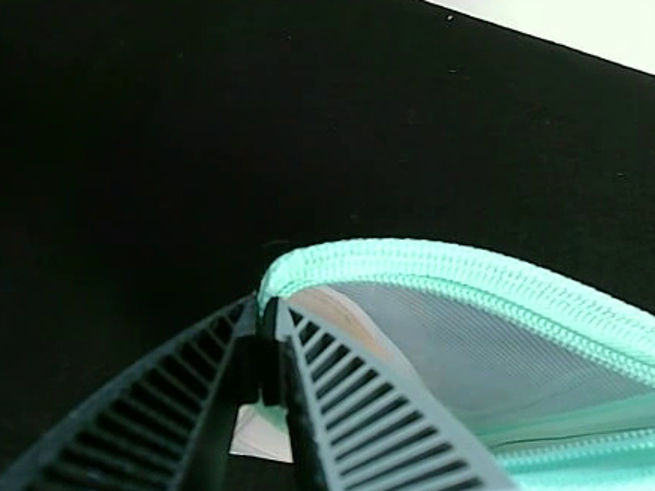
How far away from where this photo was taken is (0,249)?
0.229m

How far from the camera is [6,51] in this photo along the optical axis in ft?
0.761

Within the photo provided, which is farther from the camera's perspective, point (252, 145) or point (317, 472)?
point (252, 145)

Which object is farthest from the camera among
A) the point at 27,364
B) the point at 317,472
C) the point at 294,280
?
the point at 27,364

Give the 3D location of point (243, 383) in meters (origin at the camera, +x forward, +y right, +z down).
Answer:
(0.126, -0.015, 0.026)

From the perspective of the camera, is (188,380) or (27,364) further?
(27,364)

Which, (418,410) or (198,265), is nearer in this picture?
(418,410)

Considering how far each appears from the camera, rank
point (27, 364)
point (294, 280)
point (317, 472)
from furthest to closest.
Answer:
point (27, 364)
point (294, 280)
point (317, 472)

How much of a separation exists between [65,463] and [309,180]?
0.161 meters

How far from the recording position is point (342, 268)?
0.473 ft

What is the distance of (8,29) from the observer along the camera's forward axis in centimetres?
23.2

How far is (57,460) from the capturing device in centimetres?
8.9

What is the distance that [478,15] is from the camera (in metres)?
0.253

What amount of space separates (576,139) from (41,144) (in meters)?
0.192

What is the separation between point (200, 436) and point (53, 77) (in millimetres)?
177

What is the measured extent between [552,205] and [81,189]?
0.169 metres

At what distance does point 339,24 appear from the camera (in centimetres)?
24.4

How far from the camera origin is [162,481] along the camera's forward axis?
0.090 metres

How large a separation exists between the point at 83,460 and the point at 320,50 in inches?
7.19

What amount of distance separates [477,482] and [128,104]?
19.0 centimetres

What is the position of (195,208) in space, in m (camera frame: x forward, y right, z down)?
(0.237, -0.046, -0.013)

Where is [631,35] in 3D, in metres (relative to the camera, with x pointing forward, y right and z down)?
(0.258, 0.116, -0.081)

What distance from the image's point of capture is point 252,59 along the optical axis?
239 mm
